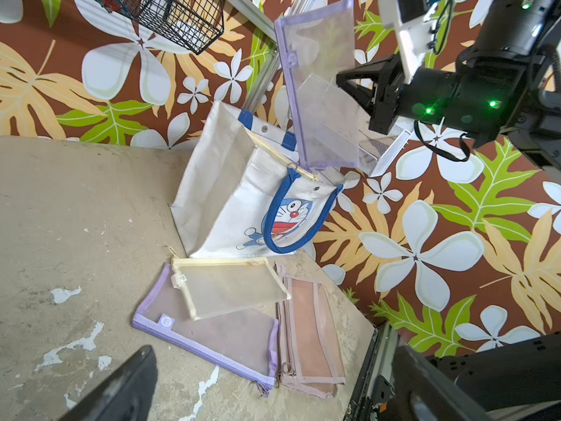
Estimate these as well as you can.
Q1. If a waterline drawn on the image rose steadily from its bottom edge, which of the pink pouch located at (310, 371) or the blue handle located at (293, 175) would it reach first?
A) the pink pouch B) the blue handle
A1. A) the pink pouch

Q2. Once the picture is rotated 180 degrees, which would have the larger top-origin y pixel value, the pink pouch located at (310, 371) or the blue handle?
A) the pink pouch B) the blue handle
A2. B) the blue handle

